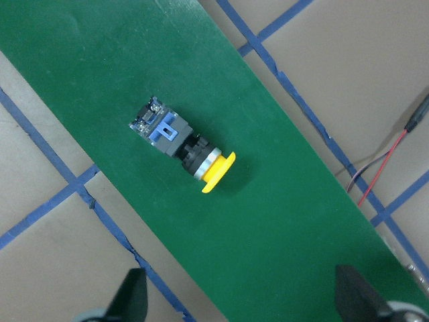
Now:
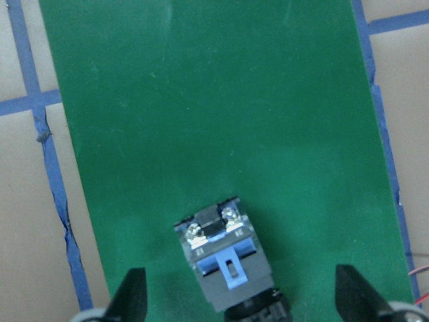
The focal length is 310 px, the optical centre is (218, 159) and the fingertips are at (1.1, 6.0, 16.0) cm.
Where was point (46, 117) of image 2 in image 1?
[87, 191]
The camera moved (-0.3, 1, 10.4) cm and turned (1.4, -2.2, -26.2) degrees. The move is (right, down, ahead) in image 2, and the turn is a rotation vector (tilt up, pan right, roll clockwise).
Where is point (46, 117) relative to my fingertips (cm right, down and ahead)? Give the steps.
In image 1: (87, 191)
Lens distortion: small
Corrected for the turn = (87, 191) rotated by (-1.4, 2.2, 26.2) degrees = (98, 140)
Disparity in x = 98 - 46 = 52 px
Pixels from centre = 98 - 218 = -120 px
Depth = (focal length * move right - pixels from centre * move ahead) / disparity = (310 * (-0.3) - (-120) * 10.4) / 52 = (-93 - (-1248)) / 52 = 1155 / 52 = 22.2 cm
Right of the camera = (x - centre x) * depth / focal length = (46 - 218) * 22.2 / 310 = -12.3 cm
Down from the camera = (y - centre y) * depth / focal length = (117 - 159) * 22.2 / 310 = -3.0 cm
Offset = (right, down, depth) - fingertips = (-12.3, -3.0, 22.2) - (1.1, 6.0, 16.0) = (-13.4, -9.0, 6.2) cm
Would the fingertips close on that exact spot? no
